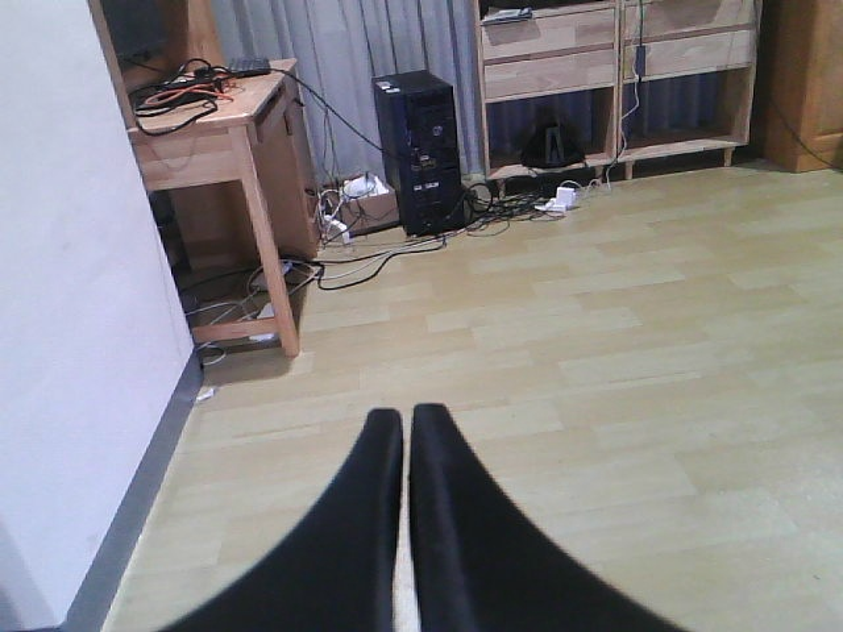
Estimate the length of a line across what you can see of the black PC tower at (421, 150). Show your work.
Actual size ≈ 71.7 cm
Opposite edges: (409, 71), (434, 233)
Apparent size = sqrt((434 - 409)^2 + (233 - 71)^2) = 164 px
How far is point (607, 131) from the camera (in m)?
2.968
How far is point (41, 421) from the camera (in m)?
1.098
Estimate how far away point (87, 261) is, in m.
1.323
